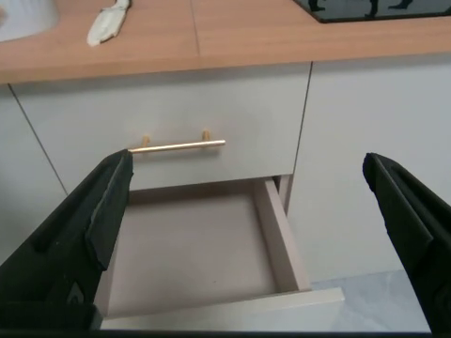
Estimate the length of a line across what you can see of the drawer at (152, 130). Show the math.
Real size ≈ 32.7 cm
Endpoints: (41, 140), (300, 119)
Size in pixels = √((300 − 41)² + (140 − 119)²) = 260 px
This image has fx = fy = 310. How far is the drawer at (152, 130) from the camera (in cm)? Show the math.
Distance = focal length × real size / size in pixels = 310 × 32.7 / 260 = 39.0 cm
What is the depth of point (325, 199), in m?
0.514
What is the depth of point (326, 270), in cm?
68.0
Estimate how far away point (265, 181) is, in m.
0.496
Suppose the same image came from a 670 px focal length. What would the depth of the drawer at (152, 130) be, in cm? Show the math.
Distance = focal length × real size / size in pixels = 670 × 32.7 / 260 = 84.3 cm
